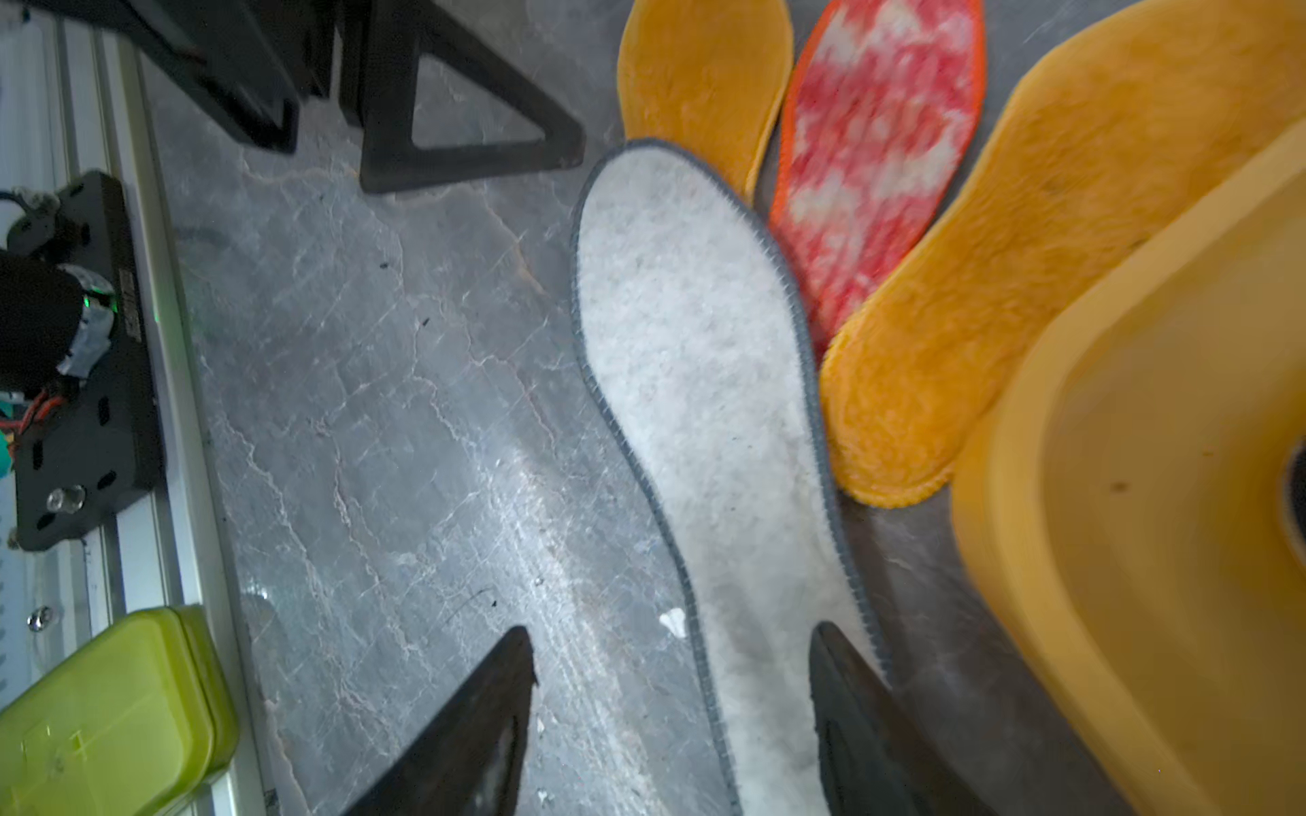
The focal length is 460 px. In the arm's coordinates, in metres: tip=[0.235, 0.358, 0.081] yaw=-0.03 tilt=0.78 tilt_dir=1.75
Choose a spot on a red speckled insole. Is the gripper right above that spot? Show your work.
Red speckled insole: at (886, 89)
Where the gripper would land: (701, 615)
Error right in the image ≈ 0.080 m
Error up in the image ≈ 0.192 m
Image right, in the arm's axes = (cos(yaw), sin(yaw)) = (cos(-0.03), sin(-0.03)) = (1.000, -0.030)
Image up, in the arm's axes = (-sin(yaw), cos(yaw)) = (0.030, 1.000)
Move = error right × image right + error up × image up = 0.080 × (1.000, -0.030) + 0.192 × (0.030, 1.000) = (0.086, 0.190) m
New position = tip + move = (0.235, 0.358) + (0.086, 0.190) = (0.321, 0.548) m
Length of the move = √(0.086² + 0.190²) = 0.209 m
Lined up (within 0.02 m)? 0.209 ≥ 0.02, so no
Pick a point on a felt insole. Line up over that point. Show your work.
Felt insole: at (691, 332)
Where the gripper would land: (701, 615)
Error right in the image ≈ -0.001 m
Error up in the image ≈ 0.092 m
Image right, in the arm's axes = (cos(yaw), sin(yaw)) = (cos(-0.03), sin(-0.03)) = (1.000, -0.030)
Image up, in the arm's axes = (-sin(yaw), cos(yaw)) = (0.030, 1.000)
Move = error right × image right + error up × image up = -0.001 × (1.000, -0.030) + 0.092 × (0.030, 1.000) = (0.002, 0.092) m
New position = tip + move = (0.235, 0.358) + (0.002, 0.092) = (0.237, 0.450) m
Length of the move = √(0.002² + 0.092²) = 0.092 m
Lined up already (within 0.02 m)? 0.092 ≥ 0.02, so no
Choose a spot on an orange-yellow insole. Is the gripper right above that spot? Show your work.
Orange-yellow insole: at (705, 60)
Where the gripper would land: (701, 615)
Error right in the image ≈ 0.005 m
Error up in the image ≈ 0.220 m
Image right, in the arm's axes = (cos(yaw), sin(yaw)) = (cos(-0.03), sin(-0.03)) = (1.000, -0.030)
Image up, in the arm's axes = (-sin(yaw), cos(yaw)) = (0.030, 1.000)
Move = error right × image right + error up × image up = 0.005 × (1.000, -0.030) + 0.220 × (0.030, 1.000) = (0.012, 0.220) m
New position = tip + move = (0.235, 0.358) + (0.012, 0.220) = (0.247, 0.578) m
Length of the move = √(0.012² + 0.220²) = 0.220 m
Lined up (within 0.02 m)? 0.220 ≥ 0.02, so no
